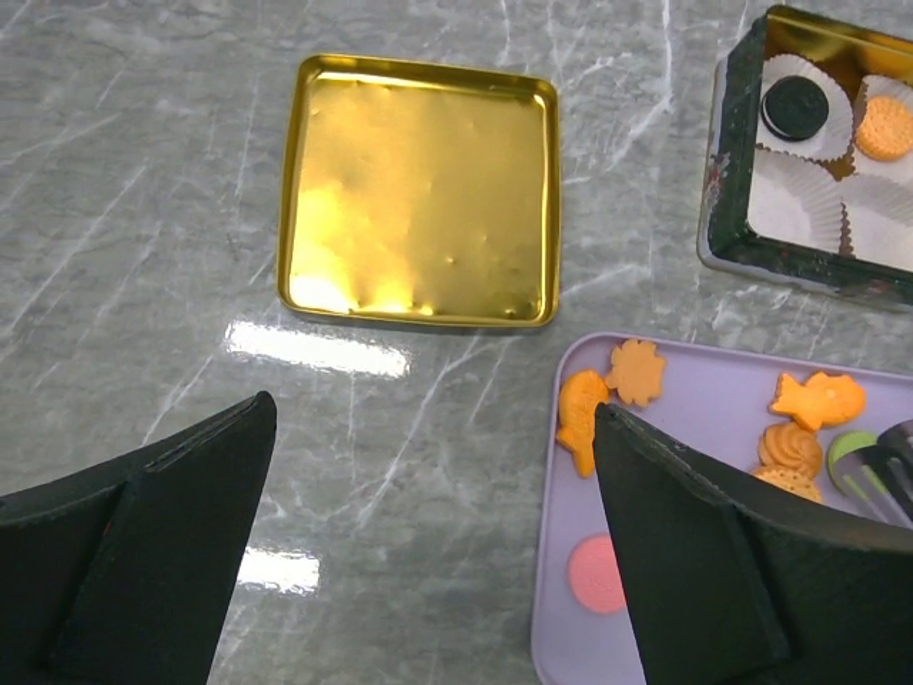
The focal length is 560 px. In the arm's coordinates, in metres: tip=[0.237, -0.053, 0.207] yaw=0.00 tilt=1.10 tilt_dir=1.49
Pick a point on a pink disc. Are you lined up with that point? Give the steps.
Pink disc: at (594, 577)
Where the gripper would land if lowered vertically: (397, 442)
Error right in the image ≈ 0.118 m
Error up in the image ≈ -0.078 m
Image right, in the arm's axes = (cos(yaw), sin(yaw)) = (cos(0.00), sin(0.00)) = (1.000, 0.000)
Image up, in the arm's axes = (-sin(yaw), cos(yaw)) = (0.000, 1.000)
Move = error right · image right + error up · image up = 0.118 · (1.000, 0.000) + (-0.078) · (0.000, 1.000) = (0.118, -0.078) m
Target = tip + move = (0.237, -0.053) + (0.118, -0.078) = (0.355, -0.131) m
Length of the move = √(0.118² + (-0.078)²) = 0.141 m
Lined up (within 0.02 m)? 0.141 ≥ 0.02, so no
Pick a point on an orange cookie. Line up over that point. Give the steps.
Orange cookie: at (635, 377)
Where the gripper would land if lowered vertically: (397, 442)
Error right in the image ≈ 0.144 m
Error up in the image ≈ 0.041 m
Image right, in the arm's axes = (cos(yaw), sin(yaw)) = (cos(0.00), sin(0.00)) = (1.000, 0.000)
Image up, in the arm's axes = (-sin(yaw), cos(yaw)) = (0.000, 1.000)
Move = error right · image right + error up · image up = 0.144 · (1.000, 0.000) + 0.041 · (0.000, 1.000) = (0.144, 0.041) m
Target = tip + move = (0.237, -0.053) + (0.144, 0.041) = (0.381, -0.012) m
Length of the move = √(0.144² + 0.041²) = 0.150 m
Lined up before moving (within 0.02 m)? 0.150 ≥ 0.02, so no
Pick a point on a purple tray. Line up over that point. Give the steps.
Purple tray: at (581, 648)
Where the gripper would land if lowered vertically: (397, 442)
Error right in the image ≈ 0.111 m
Error up in the image ≈ -0.119 m
Image right, in the arm's axes = (cos(yaw), sin(yaw)) = (cos(0.00), sin(0.00)) = (1.000, 0.000)
Image up, in the arm's axes = (-sin(yaw), cos(yaw)) = (0.000, 1.000)
Move = error right · image right + error up · image up = 0.111 · (1.000, 0.000) + (-0.119) · (0.000, 1.000) = (0.111, -0.119) m
Target = tip + move = (0.237, -0.053) + (0.111, -0.119) = (0.348, -0.172) m
Length of the move = √(0.111² + (-0.119)²) = 0.163 m
Lined up before moving (within 0.02 m)? 0.163 ≥ 0.02, so no
